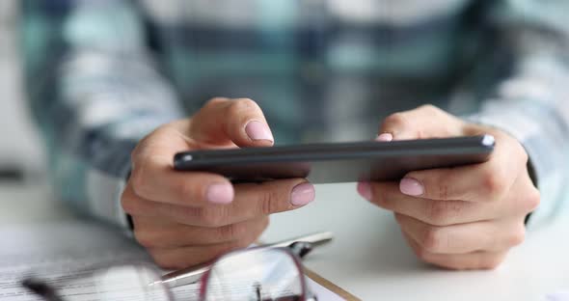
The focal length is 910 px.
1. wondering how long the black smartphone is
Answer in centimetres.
It's about 18.5cm long.
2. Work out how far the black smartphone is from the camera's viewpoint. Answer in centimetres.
52.5cm or so.
